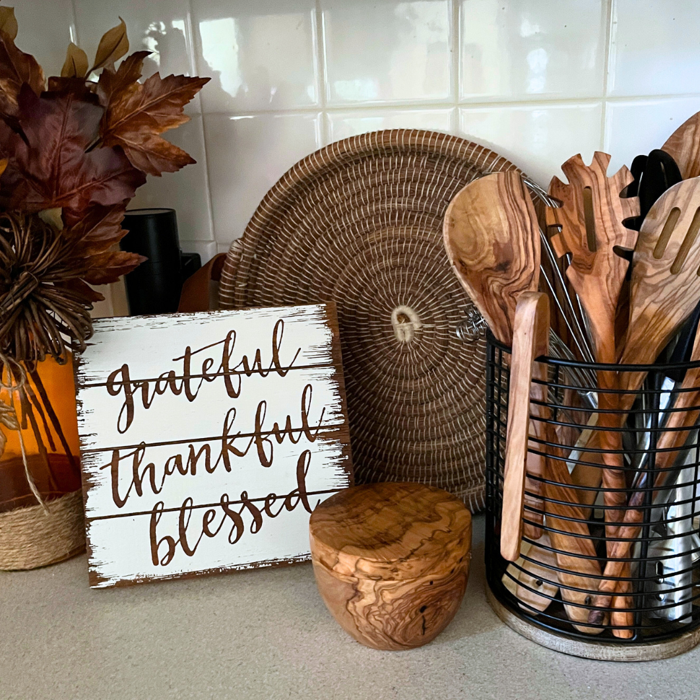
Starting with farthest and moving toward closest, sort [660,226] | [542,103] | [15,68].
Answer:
[542,103]
[15,68]
[660,226]

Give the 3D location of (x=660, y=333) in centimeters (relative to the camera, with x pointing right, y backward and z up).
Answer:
(23, -49, 1)

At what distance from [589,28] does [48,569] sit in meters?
0.76

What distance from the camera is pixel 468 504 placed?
2.39 ft

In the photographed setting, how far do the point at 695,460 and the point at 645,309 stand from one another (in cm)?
14

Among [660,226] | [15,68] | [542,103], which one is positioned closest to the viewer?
[660,226]

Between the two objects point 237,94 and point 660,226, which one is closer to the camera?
point 660,226

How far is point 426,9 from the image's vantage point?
68 centimetres

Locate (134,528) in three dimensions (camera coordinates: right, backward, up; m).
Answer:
(-0.20, -0.63, -0.17)

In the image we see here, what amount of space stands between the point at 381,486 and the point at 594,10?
1.66ft

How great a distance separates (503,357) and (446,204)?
0.17m

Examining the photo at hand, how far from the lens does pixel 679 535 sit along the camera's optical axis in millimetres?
489

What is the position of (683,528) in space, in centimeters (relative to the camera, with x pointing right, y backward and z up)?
(27, -53, -14)

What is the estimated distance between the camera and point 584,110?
0.69 metres

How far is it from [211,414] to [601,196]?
15.5 inches

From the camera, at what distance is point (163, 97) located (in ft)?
1.99

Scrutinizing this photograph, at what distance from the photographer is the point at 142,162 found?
61 centimetres

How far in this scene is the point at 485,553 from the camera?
2.05ft

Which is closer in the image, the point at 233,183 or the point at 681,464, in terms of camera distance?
the point at 681,464

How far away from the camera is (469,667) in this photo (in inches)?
20.3

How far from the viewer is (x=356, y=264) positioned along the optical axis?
0.70 meters

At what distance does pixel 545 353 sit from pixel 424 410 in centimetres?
24
